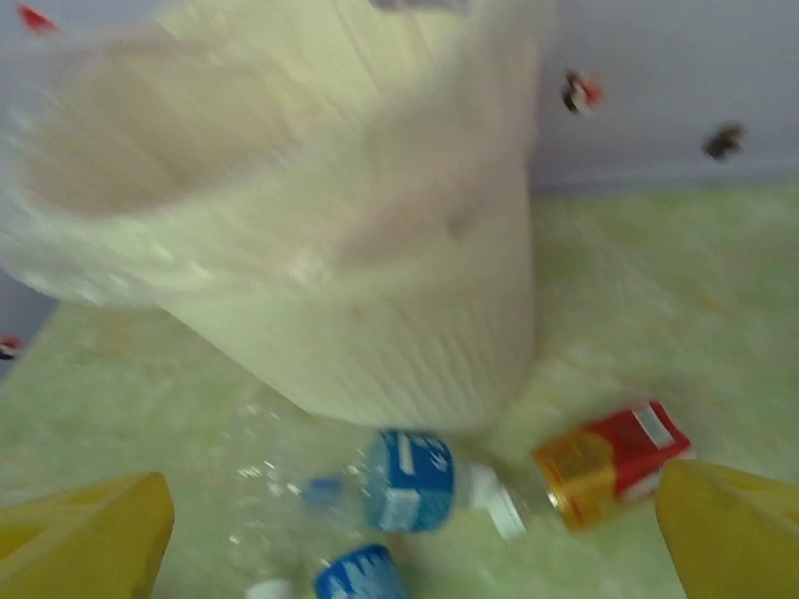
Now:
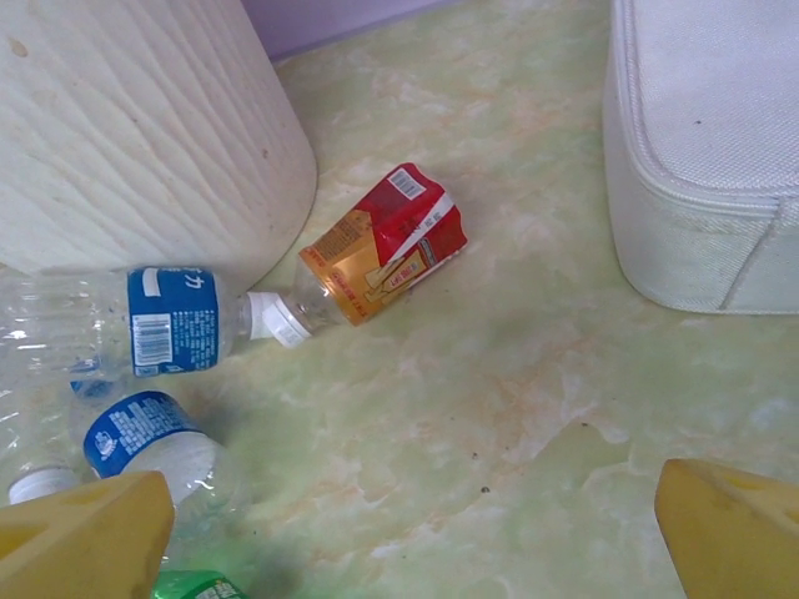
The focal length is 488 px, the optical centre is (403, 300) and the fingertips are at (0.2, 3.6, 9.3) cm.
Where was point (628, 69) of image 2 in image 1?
out of view
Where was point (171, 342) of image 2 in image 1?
[414, 517]
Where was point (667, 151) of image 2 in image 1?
out of view
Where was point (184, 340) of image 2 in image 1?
[423, 515]
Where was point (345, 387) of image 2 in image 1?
[544, 585]
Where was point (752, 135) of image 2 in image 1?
out of view
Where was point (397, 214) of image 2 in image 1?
[641, 457]
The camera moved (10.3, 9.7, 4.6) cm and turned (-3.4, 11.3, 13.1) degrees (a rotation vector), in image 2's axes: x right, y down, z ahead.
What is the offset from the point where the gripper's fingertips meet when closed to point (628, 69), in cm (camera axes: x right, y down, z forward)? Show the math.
Match in image 1: out of view, so can't triangulate
Depth ≈ 24.3 cm
Right of the camera ≈ 11.4 cm
Down from the camera ≈ -11.7 cm
From the fingertips = (right, down, depth) - fingertips = (11.4, -11.7, 24.3) - (0.2, 3.6, 9.3) = (11.2, -15.3, 15.0) cm
Between the fingers? no
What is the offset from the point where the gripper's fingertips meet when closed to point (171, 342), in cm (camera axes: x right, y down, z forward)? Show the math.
Match in image 1: (414, 517)
Lens distortion: small
Without the rotation = (414, 517) rotated by (3.4, -11.3, -13.1) degrees = (364, 487)
Shift in x = 364 - 171 = 193 px
Pixels from centre = 364 - 403 = -39 px
Depth = (focal length * move right - pixels from centre * move ahead) / shift = (488 * 10.3 - (-39) * 4.6) / 193 = (5026.4 - (-179.4)) / 193 = 5205.8 / 193 = 27.0 cm
Right of the camera = (x - centre x) * depth / focal length = (171 - 403) * 27.0 / 488 = -12.8 cm
Down from the camera = (y - centre y) * depth / focal length = (342 - 300) * 27.0 / 488 = 2.3 cm
From the fingertips = (right, down, depth) - fingertips = (-12.8, 2.3, 27.0) - (0.2, 3.6, 9.3) = (-13.0, -1.3, 17.7) cm
Between the fingers? no
